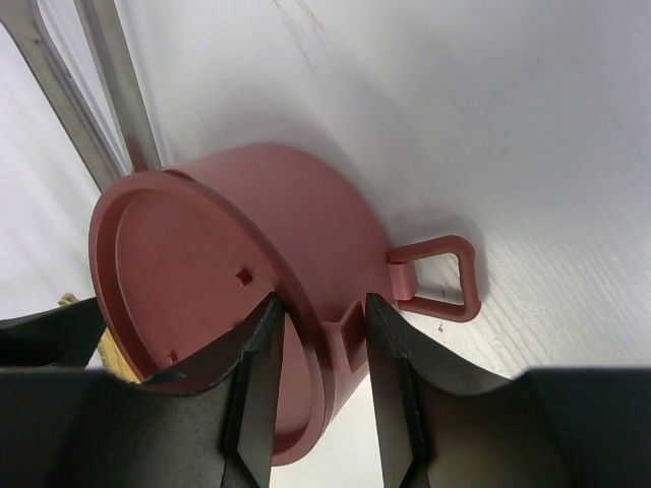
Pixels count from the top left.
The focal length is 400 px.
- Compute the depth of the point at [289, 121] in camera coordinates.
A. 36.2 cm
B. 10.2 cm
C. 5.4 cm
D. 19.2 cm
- D
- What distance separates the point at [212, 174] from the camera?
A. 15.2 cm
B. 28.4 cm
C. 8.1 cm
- A
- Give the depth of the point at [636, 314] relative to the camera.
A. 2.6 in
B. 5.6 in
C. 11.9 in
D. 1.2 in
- B
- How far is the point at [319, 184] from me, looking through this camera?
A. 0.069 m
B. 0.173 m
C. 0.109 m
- B
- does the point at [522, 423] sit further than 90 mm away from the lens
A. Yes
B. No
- B
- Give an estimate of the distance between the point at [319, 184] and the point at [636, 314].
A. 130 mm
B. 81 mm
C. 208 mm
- A
